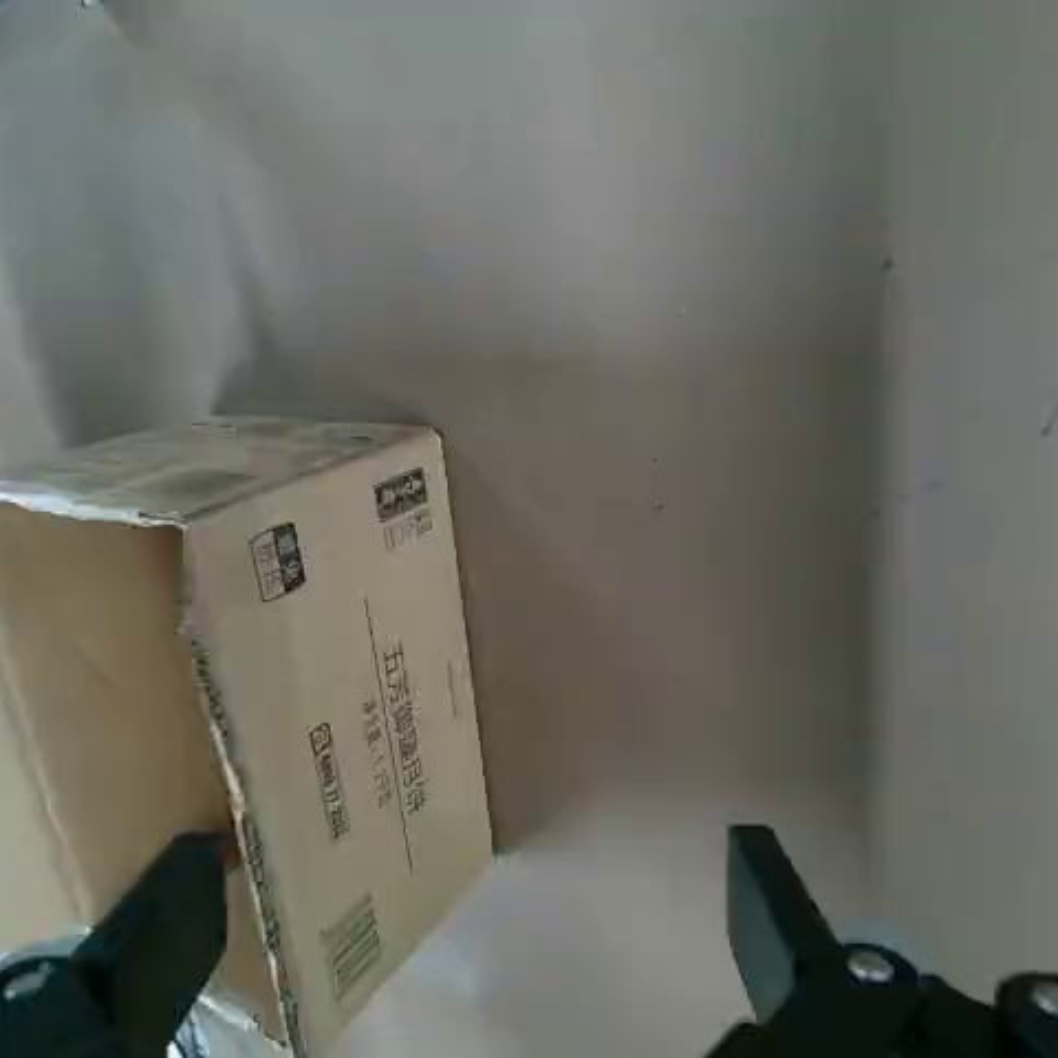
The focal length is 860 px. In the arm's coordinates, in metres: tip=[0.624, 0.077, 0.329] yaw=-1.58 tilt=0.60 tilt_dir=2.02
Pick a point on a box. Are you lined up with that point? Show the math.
Box: pixel (294, 684)
Spot straight below the gripper: (861, 438)
Offset right in the picture ≈ -0.243 m
Offset up in the picture ≈ -0.132 m
Picture right, in the arm's axes = (cos(yaw), sin(yaw)) = (cos(-1.58), sin(-1.58)) = (-0.009, -1.000)
Picture up, in the arm's axes = (-sin(yaw), cos(yaw)) = (1.000, -0.009)
Move = offset right × picture right + offset up × picture up = -0.243 × (-0.009, -1.000) + (-0.132) × (1.000, -0.009) = (-0.130, 0.244) m
Target = tip + move = (0.624, 0.077) + (-0.130, 0.244) = (0.494, 0.321) m
Length of the move = √((-0.130)² + 0.244²) = 0.276 m
Lined up (within 0.02 m)? 0.276 ≥ 0.02, so no
